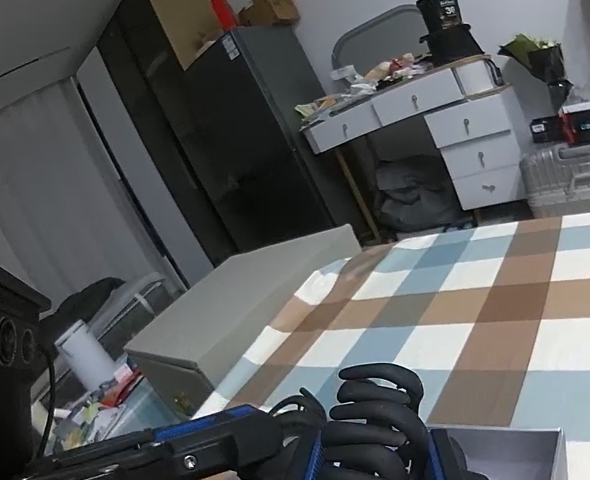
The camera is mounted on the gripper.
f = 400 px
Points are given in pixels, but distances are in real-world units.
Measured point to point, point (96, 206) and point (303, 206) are 213.5 cm apart.
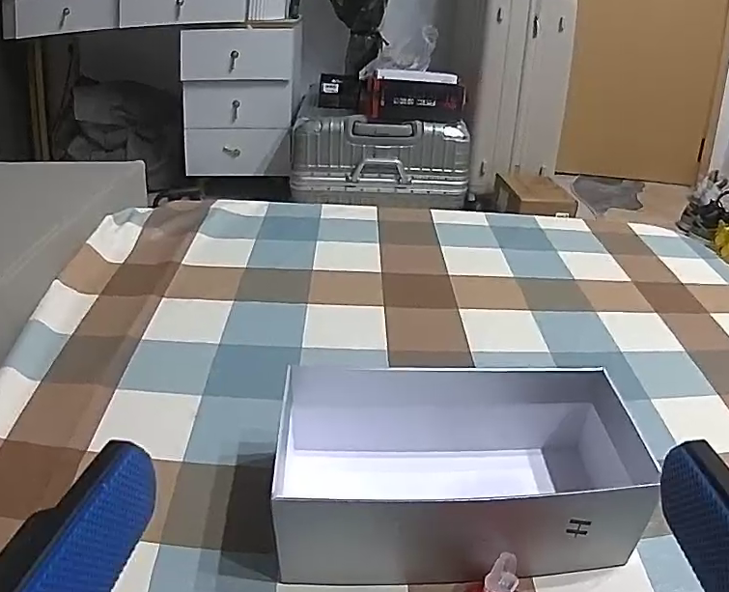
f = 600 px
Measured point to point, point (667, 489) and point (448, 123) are 149.9 cm apart.
